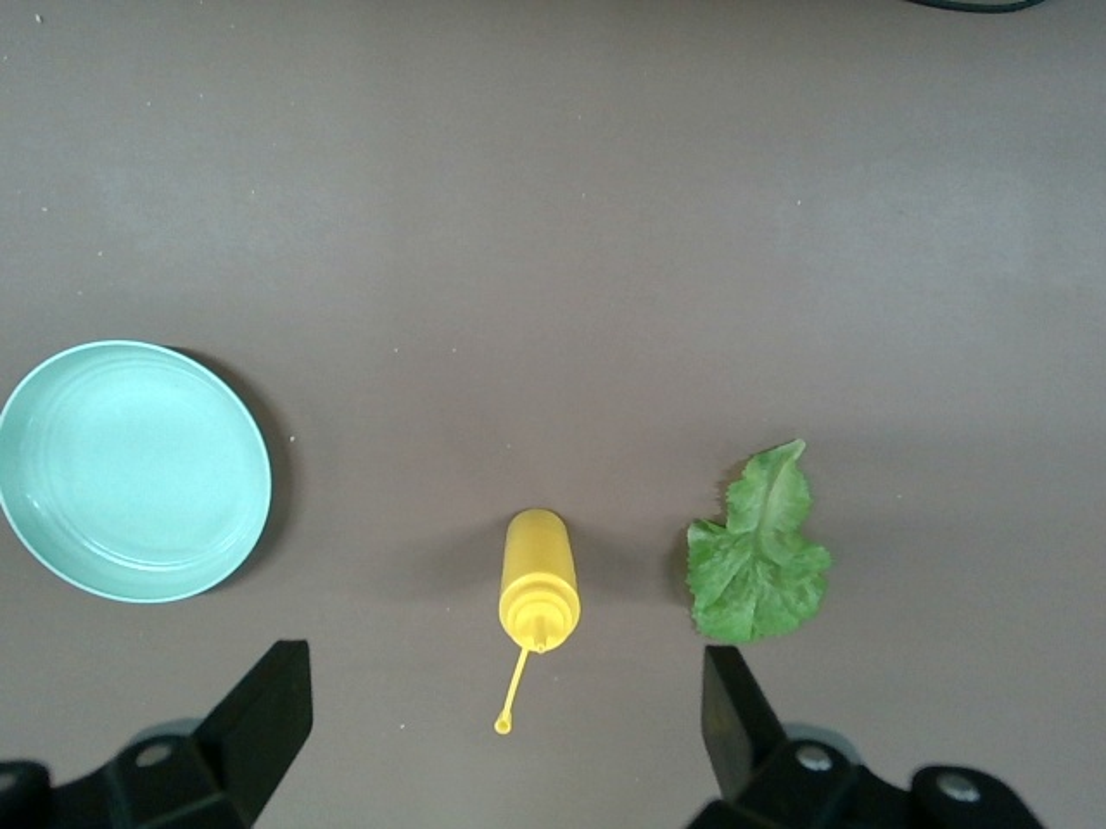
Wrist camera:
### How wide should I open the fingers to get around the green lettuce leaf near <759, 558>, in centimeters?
about 9.1 centimeters

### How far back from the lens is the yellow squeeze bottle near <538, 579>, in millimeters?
about 395 millimeters

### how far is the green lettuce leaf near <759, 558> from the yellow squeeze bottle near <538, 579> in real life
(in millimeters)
about 219 millimeters

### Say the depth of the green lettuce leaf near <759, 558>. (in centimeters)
about 53.0 centimeters

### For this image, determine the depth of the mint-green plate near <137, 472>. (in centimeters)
about 50.5 centimeters

